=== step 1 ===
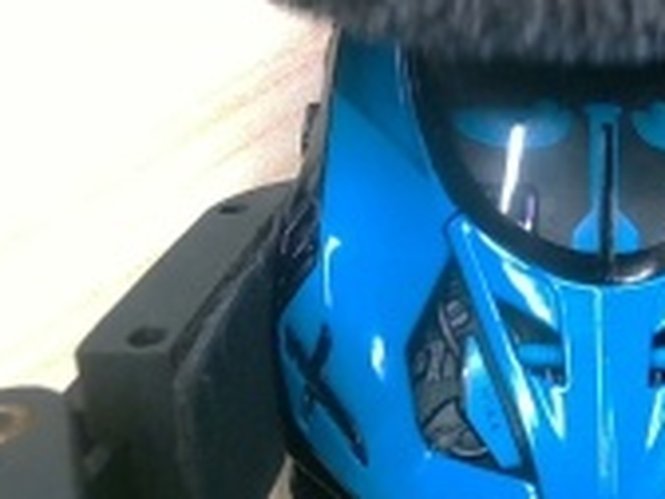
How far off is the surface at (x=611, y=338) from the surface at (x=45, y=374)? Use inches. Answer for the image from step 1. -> 3.0 inches
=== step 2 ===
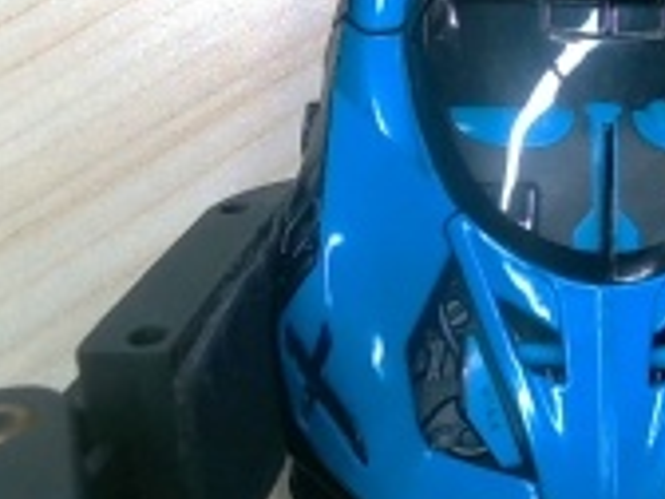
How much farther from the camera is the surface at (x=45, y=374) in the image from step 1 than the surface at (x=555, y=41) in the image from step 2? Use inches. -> 1.5 inches
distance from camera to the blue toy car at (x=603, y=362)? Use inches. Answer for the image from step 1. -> 2.9 inches
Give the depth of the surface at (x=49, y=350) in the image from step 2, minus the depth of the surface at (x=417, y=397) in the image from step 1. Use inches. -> 1.6 inches
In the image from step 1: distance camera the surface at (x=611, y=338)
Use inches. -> 2.9 inches
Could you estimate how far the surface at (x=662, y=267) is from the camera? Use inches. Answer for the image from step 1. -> 2.9 inches
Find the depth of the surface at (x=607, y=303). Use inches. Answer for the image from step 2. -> 2.9 inches
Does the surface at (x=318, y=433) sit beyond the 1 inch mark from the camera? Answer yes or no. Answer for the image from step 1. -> Yes
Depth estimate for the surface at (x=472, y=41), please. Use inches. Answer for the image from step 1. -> 3.1 inches
